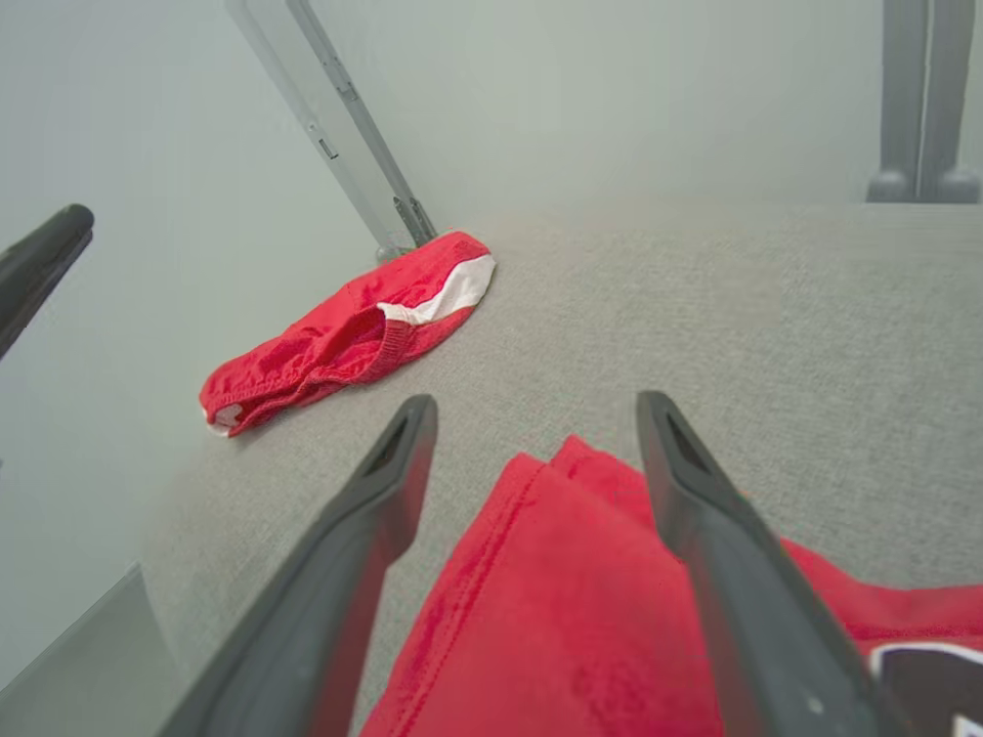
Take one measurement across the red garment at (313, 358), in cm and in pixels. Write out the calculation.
Physical span ≈ 27.6 cm
Edges: (205, 418), (494, 260)
Span in pixels = √((494 - 205)² + (418 - 260)²) = 329 px
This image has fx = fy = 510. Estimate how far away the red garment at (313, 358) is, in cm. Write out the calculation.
Distance = focal length · physical span / span in pixels = 510 · 27.6 / 329 = 42.8 cm
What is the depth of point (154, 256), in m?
0.795
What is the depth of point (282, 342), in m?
0.468
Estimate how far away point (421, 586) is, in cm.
25.3
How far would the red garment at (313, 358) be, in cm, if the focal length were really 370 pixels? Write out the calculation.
Distance = focal length · physical span / span in pixels = 370 · 27.6 / 329 = 31.0 cm
